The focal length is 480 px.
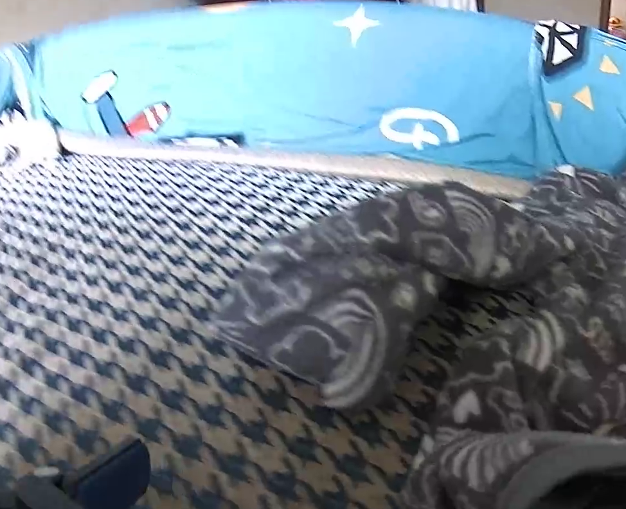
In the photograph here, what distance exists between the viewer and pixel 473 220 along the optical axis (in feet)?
0.713

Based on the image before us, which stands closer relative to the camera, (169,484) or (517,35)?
(169,484)

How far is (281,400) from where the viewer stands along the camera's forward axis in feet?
0.736

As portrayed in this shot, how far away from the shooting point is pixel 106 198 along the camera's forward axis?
0.427 m

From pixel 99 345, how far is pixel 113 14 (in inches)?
54.97

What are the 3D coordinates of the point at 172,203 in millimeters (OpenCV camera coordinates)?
(-123, -48, 412)

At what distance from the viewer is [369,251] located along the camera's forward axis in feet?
0.651

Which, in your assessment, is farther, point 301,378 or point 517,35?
point 517,35

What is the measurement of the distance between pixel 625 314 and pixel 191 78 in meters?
0.494

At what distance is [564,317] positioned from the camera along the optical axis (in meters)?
0.204

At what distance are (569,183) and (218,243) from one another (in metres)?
0.287

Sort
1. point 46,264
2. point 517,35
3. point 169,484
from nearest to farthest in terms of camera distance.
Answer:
1. point 169,484
2. point 46,264
3. point 517,35

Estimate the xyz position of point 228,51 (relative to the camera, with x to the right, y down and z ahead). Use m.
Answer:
(-0.092, -0.231, 0.501)

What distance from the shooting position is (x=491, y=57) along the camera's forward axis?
16.08 inches

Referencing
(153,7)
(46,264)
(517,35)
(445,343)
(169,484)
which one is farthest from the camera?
(153,7)

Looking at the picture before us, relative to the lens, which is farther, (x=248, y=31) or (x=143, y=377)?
(x=248, y=31)

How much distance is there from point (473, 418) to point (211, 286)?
0.193 metres

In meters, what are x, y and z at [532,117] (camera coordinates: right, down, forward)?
(0.203, -0.134, 0.404)

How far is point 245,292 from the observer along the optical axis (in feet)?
0.678

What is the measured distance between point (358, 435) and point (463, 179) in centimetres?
29.1

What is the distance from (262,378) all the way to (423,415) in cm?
8.3

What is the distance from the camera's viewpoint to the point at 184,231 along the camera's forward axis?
1.212 feet

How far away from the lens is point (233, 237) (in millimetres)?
358
